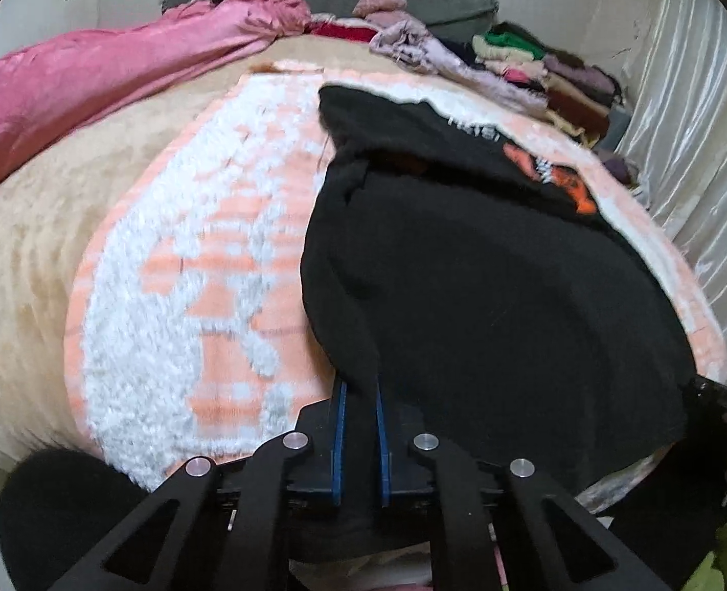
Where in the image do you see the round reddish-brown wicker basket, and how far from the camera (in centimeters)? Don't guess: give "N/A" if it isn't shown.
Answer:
N/A
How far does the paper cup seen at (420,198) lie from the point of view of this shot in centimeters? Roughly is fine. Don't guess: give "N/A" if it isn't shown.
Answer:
N/A
What's the depth to the peach-and-white blanket seen at (168,282) in centimeters? Roughly is fine. Don't guess: give "N/A" if it isn't shown.
Answer:
14
